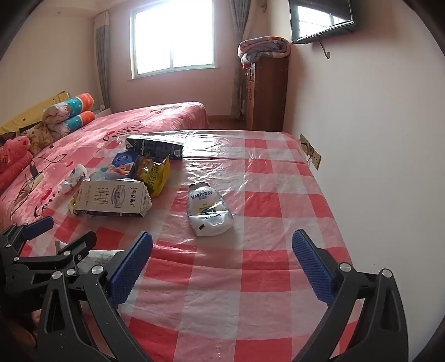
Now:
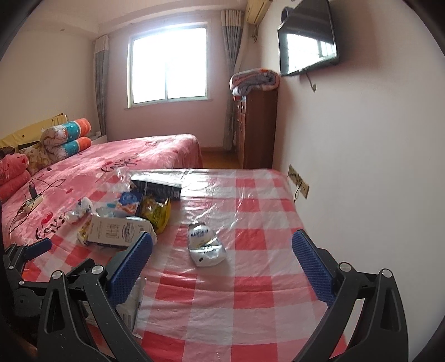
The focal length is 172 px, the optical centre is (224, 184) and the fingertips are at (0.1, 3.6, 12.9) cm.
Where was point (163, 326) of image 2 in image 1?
[152, 312]
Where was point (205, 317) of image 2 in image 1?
[204, 302]
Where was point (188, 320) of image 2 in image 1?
[183, 306]
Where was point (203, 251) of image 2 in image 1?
[205, 217]
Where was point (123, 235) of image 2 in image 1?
[112, 199]
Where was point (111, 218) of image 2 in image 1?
[101, 181]
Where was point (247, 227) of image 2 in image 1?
[259, 189]
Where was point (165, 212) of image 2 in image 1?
[163, 172]
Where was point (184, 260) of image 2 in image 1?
[182, 228]
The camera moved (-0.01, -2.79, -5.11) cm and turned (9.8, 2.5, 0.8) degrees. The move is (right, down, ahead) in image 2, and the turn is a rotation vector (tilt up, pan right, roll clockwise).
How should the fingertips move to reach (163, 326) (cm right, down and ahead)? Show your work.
Match in image 1: (152, 312)
Lens distortion: too large to triangulate
Depth ≈ 15.7 cm
Right of the camera ≈ -8.0 cm
Down from the camera ≈ 18.6 cm
Offset = (right, down, depth) - fingertips = (-8.0, 18.6, 15.7) - (0.1, 3.6, 12.9) = (-8.1, 15.0, 2.8) cm
If I closed now, would that point be between the fingertips? no
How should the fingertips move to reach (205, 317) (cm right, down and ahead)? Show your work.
Match in image 1: (204, 302)
Lens distortion: too large to triangulate
Depth ≈ 17.6 cm
Right of the camera ≈ -2.5 cm
Down from the camera ≈ 17.6 cm
Offset = (right, down, depth) - fingertips = (-2.5, 17.6, 17.6) - (0.1, 3.6, 12.9) = (-2.6, 14.0, 4.7) cm
If I closed now, would that point be between the fingertips? no
